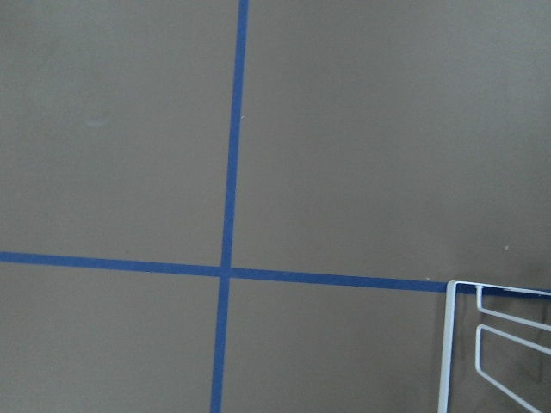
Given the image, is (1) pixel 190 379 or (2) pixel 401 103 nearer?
(1) pixel 190 379

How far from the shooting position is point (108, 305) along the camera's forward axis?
392mm

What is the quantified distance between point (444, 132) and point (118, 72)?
1.135 feet

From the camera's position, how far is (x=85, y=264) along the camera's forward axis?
0.397 meters

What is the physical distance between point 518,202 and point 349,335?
219mm

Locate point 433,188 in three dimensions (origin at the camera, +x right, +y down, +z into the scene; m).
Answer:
(0.161, -0.021, 0.407)

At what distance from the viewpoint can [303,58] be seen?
422 mm

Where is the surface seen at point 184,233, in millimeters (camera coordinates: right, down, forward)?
(-91, 25, 400)

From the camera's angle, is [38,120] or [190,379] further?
[38,120]

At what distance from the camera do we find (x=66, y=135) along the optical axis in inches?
16.17

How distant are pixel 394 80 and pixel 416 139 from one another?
0.221 feet

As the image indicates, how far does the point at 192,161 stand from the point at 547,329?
39.0cm

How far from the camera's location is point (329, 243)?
0.400 m

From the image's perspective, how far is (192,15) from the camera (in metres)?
0.427

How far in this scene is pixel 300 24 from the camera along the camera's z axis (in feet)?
1.401

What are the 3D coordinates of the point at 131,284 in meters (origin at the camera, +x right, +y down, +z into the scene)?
(-0.142, 0.075, 0.395)

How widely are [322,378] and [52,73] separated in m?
0.416

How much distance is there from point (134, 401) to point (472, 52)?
49.4cm

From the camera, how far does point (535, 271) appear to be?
398mm

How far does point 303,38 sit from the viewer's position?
0.425 meters

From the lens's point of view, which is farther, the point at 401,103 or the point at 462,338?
the point at 401,103
